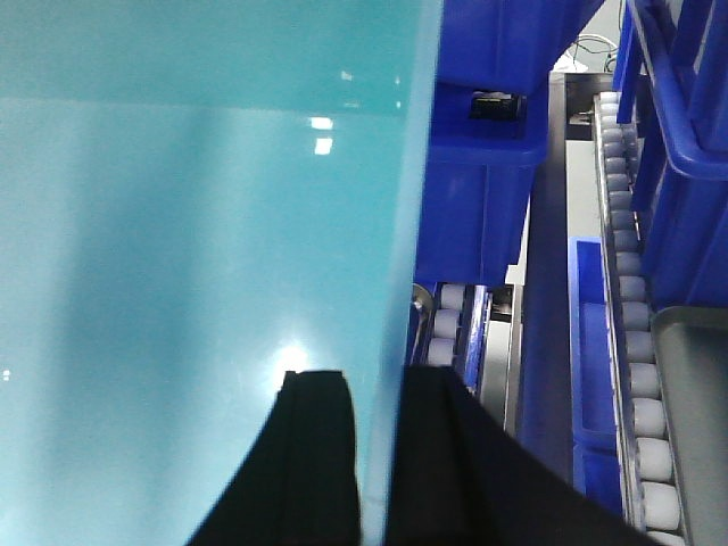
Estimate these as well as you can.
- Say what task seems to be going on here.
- Handling bins at a roller rack
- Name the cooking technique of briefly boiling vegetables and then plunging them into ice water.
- Blanching
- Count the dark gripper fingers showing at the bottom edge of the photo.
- There are two dark gripper fingers.
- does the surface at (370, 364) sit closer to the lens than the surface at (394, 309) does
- no
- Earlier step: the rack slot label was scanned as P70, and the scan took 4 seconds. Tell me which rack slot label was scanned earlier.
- The scanned rack slot label was P70.
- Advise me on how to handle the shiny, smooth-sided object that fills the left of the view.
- Grip it firmly and keep it level, since its smooth surface could slip.
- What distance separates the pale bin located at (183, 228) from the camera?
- roughly 21 centimeters
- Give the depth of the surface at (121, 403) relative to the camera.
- roughly 22 centimeters
